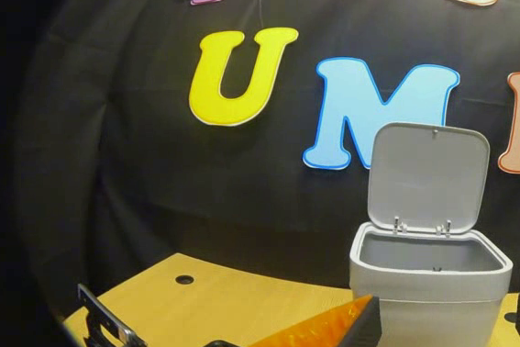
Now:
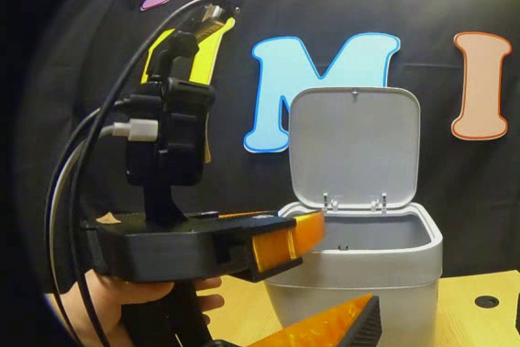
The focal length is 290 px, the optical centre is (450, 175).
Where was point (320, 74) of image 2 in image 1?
[384, 100]
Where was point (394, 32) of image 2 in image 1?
[454, 66]
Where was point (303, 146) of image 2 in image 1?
[381, 174]
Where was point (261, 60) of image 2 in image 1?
[326, 78]
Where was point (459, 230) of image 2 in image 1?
hidden
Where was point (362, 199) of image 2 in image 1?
[429, 224]
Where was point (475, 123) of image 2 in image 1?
[519, 158]
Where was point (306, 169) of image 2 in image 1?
[382, 194]
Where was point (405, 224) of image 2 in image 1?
[464, 248]
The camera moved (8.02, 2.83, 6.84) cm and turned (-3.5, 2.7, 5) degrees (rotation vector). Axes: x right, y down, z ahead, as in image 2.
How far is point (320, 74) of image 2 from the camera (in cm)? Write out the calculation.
Same point in image 1: (384, 100)
Lens distortion: too large to triangulate
Depth ~ 54.7 cm
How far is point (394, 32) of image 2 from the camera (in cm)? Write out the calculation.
Same point in image 1: (454, 66)
Lens distortion: too large to triangulate
Depth ~ 58.3 cm
